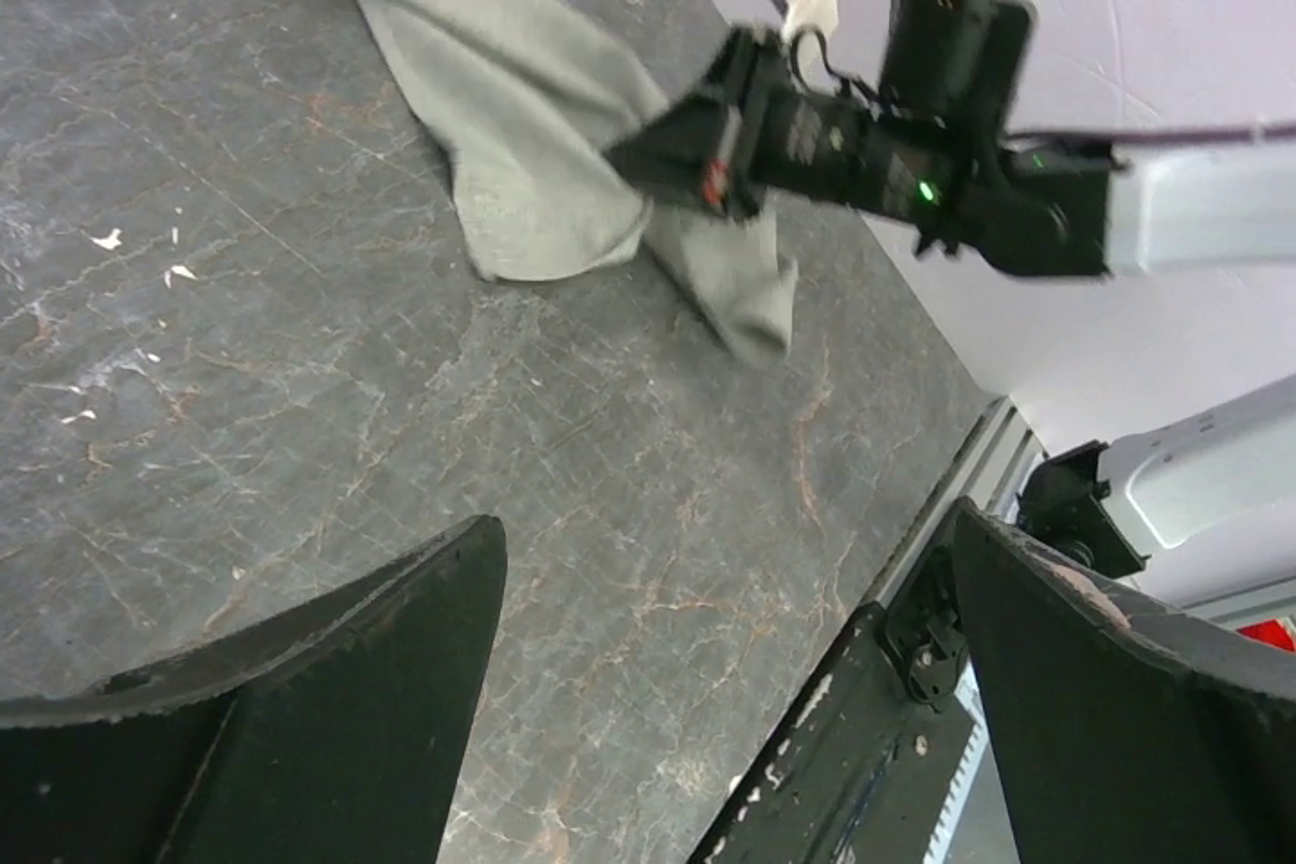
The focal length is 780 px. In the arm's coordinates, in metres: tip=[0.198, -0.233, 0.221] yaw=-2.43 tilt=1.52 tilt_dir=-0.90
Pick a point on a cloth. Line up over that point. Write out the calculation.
Cloth: pixel (524, 85)
Spot straight below the gripper: (367, 749)
Offset right in the picture ≈ -0.020 m (measured parallel to the ground, though from here the point appears right of the landing spot)
Offset up in the picture ≈ 0.357 m
Picture right, in the arm's axes = (cos(yaw), sin(yaw)) = (cos(-2.43), sin(-2.43)) = (-0.757, -0.653)
Picture up, in the arm's axes = (-sin(yaw), cos(yaw)) = (0.653, -0.757)
Move = offset right · picture right + offset up · picture up = -0.020 · (-0.757, -0.653) + 0.357 · (0.653, -0.757) = (0.248, -0.257) m
Goal = tip + move = (0.198, -0.233) + (0.248, -0.257) = (0.446, -0.490) m
Distance to move = √(0.248² + (-0.257)²) = 0.357 m
Lined up before the move (within 0.02 m)? 0.357 ≥ 0.02, so no
